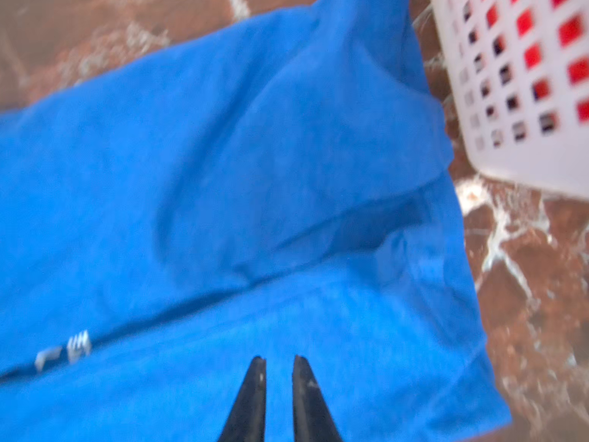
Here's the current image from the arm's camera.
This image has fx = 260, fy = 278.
Tell me the distance between the camera and the surface at (206, 221). 5.4 inches
What's the as-the-crow-flies distance from the surface at (22, 202) to the surface at (69, 239)? 1.2 inches
Estimate how far from the lens the surface at (526, 254) is. 6.4 inches
depth of the surface at (140, 240) 5.1 inches
What's the depth to the surface at (22, 202)? 5.0 inches
